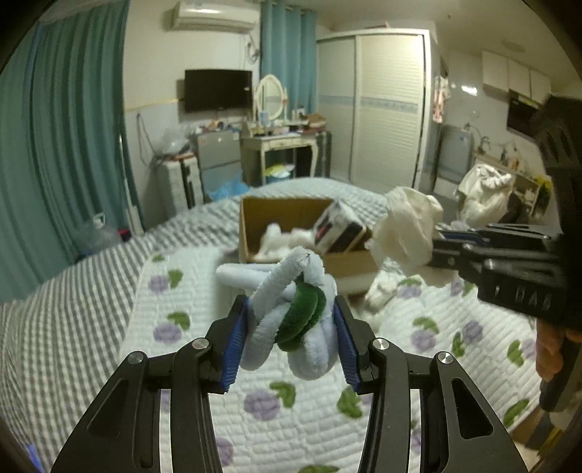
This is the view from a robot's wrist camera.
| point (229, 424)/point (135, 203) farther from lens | Point (135, 203). |
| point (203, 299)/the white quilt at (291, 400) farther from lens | Point (203, 299). |
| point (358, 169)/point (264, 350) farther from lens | Point (358, 169). |
